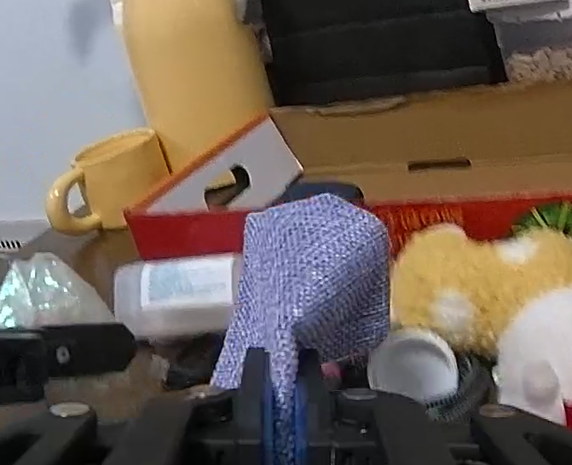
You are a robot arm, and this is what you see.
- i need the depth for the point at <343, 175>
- 603 millimetres
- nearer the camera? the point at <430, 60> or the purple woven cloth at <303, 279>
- the purple woven cloth at <303, 279>
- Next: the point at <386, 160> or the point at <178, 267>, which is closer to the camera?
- the point at <178, 267>
